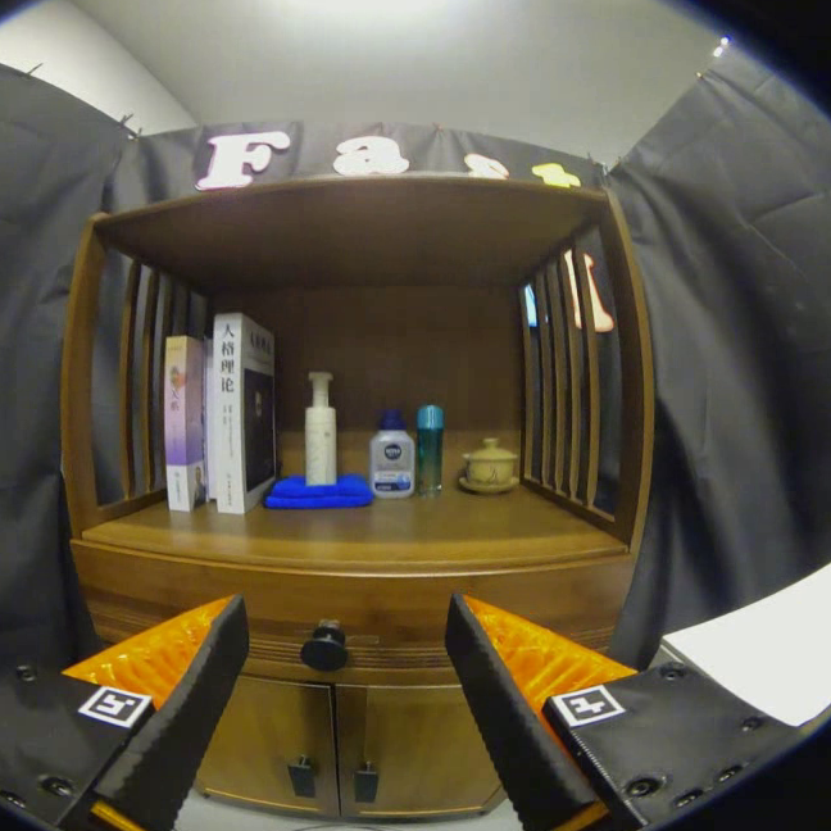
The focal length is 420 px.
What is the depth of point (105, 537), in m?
0.352
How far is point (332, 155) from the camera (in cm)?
117.6
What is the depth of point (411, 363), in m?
0.662
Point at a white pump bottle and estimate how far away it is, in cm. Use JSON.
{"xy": [319, 414], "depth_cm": 57.3}
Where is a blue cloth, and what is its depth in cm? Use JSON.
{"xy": [348, 491], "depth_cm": 52.3}
